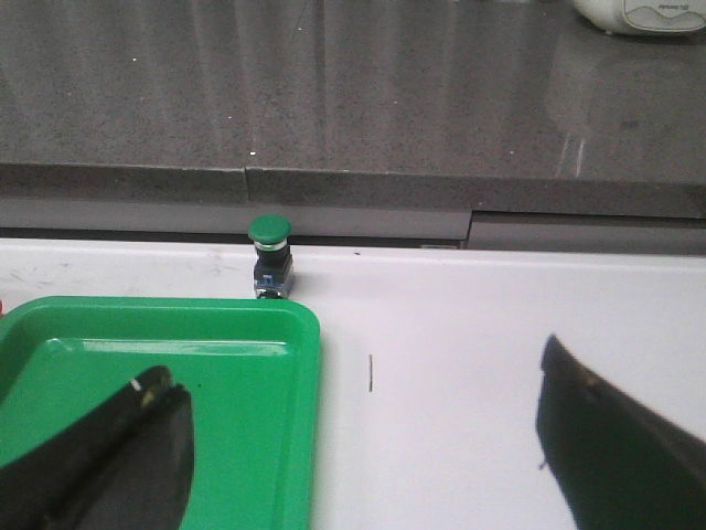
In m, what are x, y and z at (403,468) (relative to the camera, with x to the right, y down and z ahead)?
(0.038, 0.153, 0.386)

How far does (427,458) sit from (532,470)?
2.89 inches

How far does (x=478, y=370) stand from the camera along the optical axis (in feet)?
1.49

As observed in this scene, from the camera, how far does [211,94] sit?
65.1cm

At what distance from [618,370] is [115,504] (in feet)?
1.50

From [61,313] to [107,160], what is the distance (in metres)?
0.15

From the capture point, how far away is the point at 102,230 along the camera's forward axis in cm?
58.8

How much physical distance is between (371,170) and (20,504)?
47.3 centimetres

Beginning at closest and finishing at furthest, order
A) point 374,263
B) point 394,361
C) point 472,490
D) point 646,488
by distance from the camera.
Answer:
point 646,488 < point 472,490 < point 394,361 < point 374,263

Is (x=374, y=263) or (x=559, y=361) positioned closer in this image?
(x=559, y=361)

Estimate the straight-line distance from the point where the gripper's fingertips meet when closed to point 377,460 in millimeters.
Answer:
299

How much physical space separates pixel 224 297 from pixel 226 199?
0.323 ft

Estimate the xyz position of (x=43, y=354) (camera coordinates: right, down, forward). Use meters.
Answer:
(-0.255, 0.086, 0.458)

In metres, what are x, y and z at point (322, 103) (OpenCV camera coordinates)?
(-0.032, -0.175, 0.640)

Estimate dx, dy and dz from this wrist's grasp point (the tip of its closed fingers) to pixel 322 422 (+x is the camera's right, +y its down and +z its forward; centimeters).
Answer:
(-2.3, 9.7, 29.7)

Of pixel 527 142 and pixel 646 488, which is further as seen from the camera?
pixel 527 142

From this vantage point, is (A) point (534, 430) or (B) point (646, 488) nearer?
(B) point (646, 488)

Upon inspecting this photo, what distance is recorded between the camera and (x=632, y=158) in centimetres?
55.1

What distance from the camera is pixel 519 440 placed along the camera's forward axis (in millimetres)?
406

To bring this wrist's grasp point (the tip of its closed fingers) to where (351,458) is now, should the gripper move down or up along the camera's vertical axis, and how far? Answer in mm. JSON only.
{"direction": "down", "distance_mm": 116}

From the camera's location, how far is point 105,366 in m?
0.45

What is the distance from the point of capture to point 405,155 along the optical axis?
54.8 centimetres

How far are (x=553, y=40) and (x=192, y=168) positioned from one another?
23.59 inches

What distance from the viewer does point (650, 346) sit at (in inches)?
18.87

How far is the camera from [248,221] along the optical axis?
57.7 cm

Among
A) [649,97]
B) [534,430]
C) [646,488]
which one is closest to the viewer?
[646,488]

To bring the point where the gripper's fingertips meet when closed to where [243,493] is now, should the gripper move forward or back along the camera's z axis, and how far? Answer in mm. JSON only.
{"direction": "forward", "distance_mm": 251}
